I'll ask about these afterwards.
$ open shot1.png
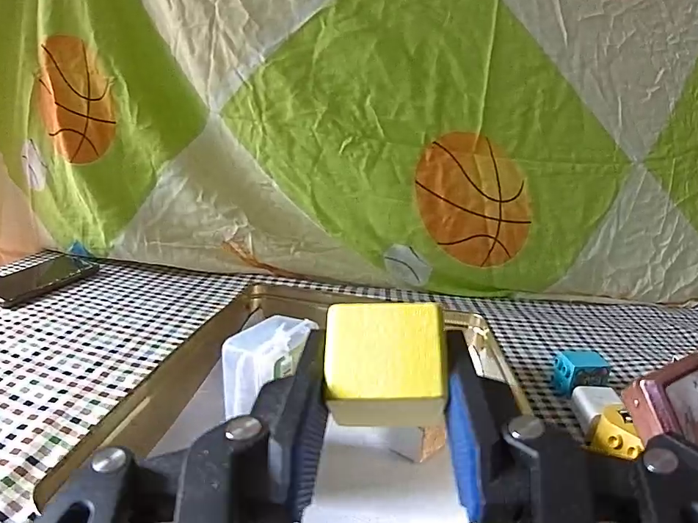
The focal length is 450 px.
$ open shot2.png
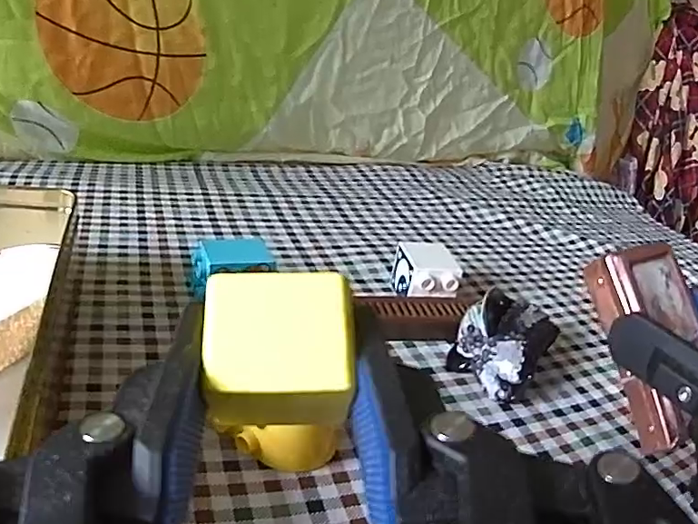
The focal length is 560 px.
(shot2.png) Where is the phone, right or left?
right

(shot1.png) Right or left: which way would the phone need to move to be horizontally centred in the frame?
right

